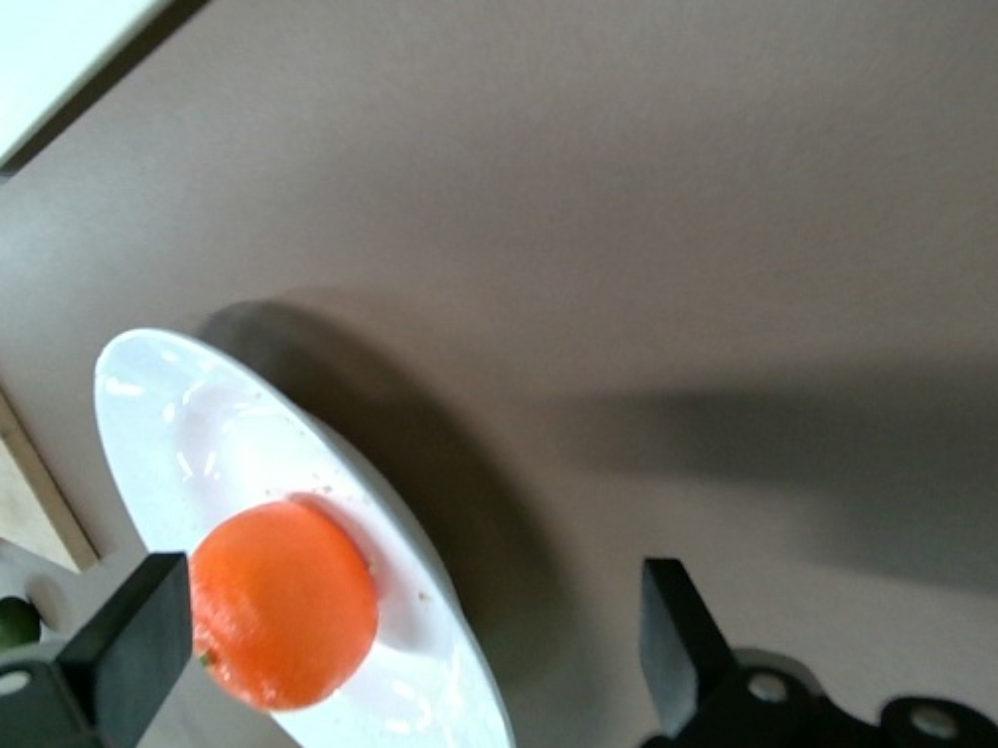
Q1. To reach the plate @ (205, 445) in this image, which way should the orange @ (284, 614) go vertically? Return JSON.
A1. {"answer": "up"}

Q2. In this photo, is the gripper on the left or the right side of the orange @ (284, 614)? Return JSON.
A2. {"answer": "right"}

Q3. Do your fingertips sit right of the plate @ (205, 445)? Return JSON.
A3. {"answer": true}

